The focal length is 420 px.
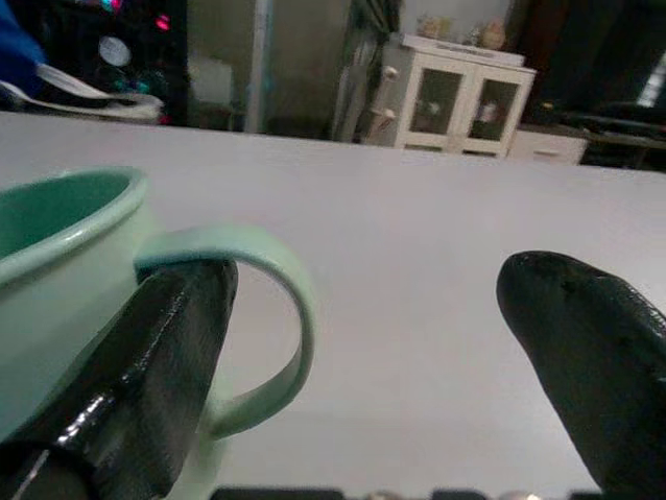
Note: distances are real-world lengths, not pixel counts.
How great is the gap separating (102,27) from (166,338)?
3.021ft

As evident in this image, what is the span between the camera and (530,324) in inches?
3.58

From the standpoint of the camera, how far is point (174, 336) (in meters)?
0.07

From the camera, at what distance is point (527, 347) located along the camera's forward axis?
0.09 m

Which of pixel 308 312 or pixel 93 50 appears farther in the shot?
pixel 93 50

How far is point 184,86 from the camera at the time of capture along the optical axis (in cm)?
86.4

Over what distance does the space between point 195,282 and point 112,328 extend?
1.7cm

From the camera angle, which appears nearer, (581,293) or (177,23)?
(581,293)

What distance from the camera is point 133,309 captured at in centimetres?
7.2

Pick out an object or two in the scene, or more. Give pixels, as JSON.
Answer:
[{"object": "white glass-doored cabinet", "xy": [448, 103]}]

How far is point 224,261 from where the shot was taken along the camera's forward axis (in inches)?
3.78

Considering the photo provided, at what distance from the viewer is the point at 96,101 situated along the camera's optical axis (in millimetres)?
588

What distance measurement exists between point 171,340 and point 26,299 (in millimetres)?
29

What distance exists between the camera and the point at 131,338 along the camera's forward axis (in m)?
0.07

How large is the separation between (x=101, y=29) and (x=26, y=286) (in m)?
0.90

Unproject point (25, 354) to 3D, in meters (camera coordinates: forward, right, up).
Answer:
(0.075, -0.055, -0.019)

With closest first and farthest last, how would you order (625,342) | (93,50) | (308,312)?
(625,342) → (308,312) → (93,50)

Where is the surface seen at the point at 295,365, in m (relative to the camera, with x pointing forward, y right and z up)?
(0.112, -0.010, -0.031)
